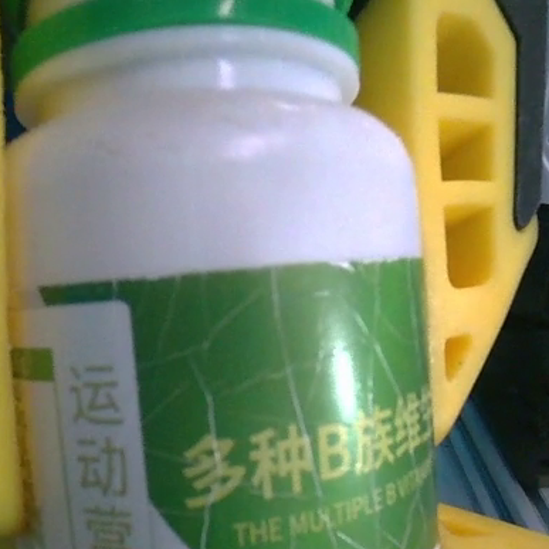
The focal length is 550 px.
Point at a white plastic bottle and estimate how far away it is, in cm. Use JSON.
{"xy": [220, 355], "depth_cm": 4.4}
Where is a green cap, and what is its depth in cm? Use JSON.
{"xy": [125, 10], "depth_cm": 4.6}
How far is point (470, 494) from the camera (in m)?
0.342
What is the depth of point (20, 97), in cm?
5.1
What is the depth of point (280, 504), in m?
0.046
